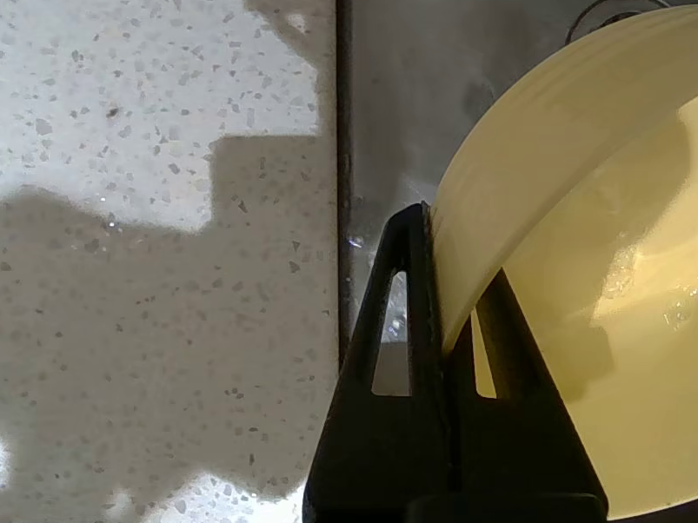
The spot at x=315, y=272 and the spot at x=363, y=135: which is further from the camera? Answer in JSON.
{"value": "spot at x=363, y=135"}
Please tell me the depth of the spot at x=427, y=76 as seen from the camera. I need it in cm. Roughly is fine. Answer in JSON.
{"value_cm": 43}
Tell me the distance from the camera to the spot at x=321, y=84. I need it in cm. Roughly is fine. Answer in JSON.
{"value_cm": 22}
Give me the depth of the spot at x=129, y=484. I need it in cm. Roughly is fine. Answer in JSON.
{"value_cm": 21}
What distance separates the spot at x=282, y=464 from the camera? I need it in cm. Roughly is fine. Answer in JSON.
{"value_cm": 22}
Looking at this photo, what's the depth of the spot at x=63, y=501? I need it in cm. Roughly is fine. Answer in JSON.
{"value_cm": 21}
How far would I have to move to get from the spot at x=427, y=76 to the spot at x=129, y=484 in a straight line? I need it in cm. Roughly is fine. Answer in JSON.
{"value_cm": 34}
